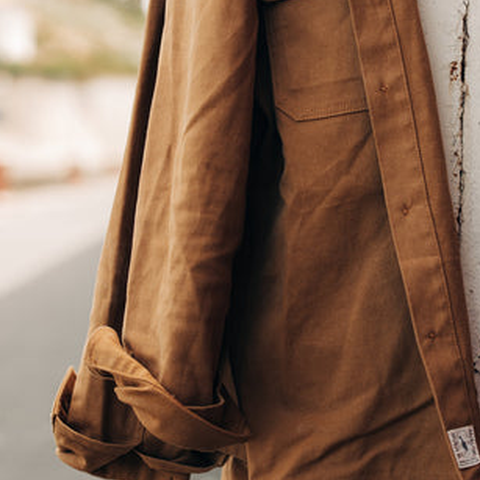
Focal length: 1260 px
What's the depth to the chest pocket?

It's 0.992 m away.

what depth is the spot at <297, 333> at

0.983 m.

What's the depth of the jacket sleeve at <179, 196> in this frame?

I'd say 0.945 m.

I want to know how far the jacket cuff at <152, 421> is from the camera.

The depth is 0.917 m.

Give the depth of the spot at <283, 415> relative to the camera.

0.981 m or so.

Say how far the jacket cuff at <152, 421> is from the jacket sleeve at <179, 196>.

About 0.164 m apart.

